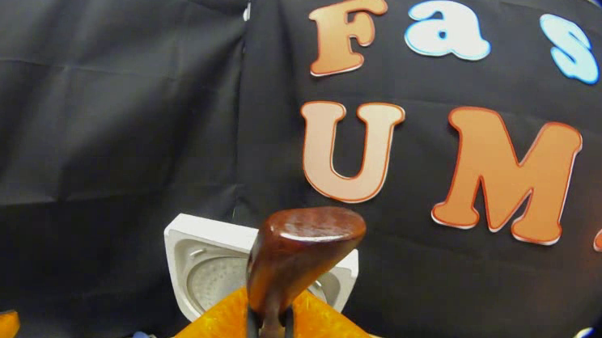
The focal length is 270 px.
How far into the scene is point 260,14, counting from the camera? approximately 958 millimetres
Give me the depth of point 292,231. approximately 72 millimetres
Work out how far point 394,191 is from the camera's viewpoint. approximately 672 millimetres
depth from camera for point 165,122 approximately 761 millimetres
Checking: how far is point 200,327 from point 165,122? approximately 828 millimetres
